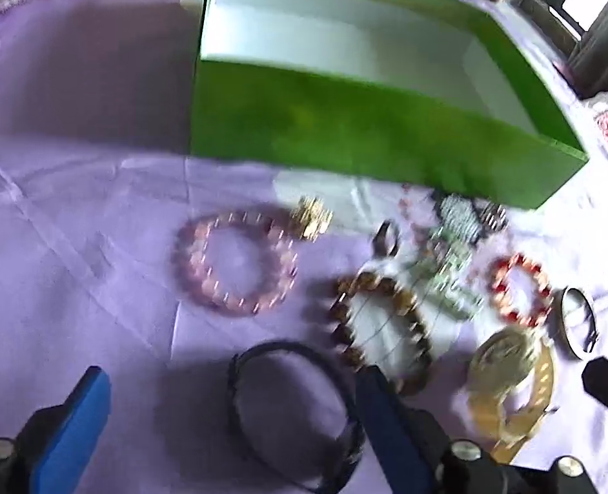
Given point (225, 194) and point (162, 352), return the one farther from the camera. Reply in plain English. Point (225, 194), it's more distant.
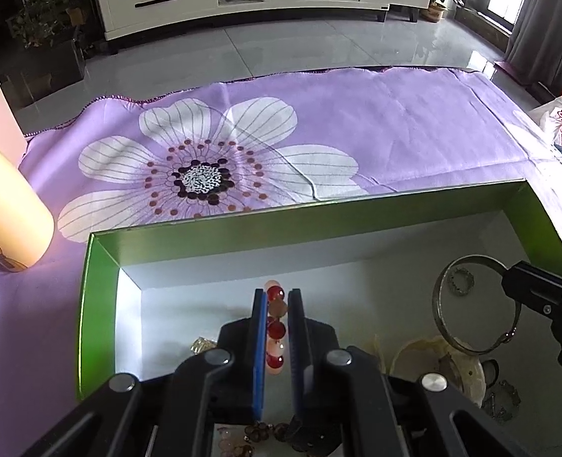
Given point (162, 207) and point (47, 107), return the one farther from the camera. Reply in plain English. Point (47, 107), it's more distant.
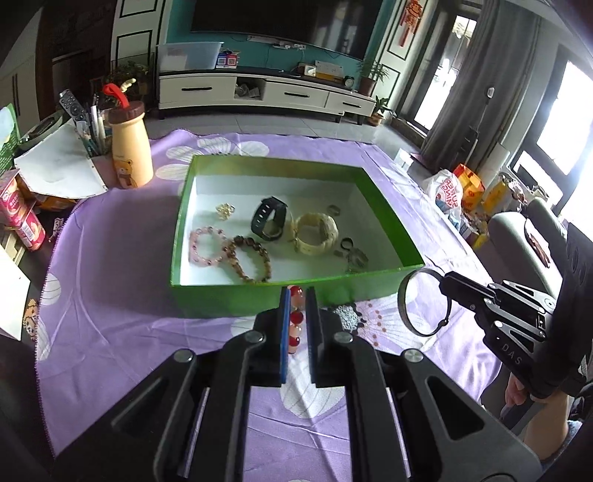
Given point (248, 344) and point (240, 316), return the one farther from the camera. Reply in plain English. Point (240, 316), it's more distant.
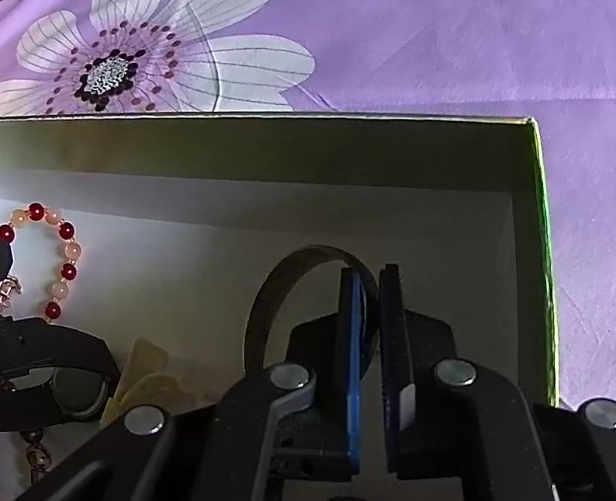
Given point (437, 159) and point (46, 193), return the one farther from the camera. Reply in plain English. Point (46, 193), it's more distant.
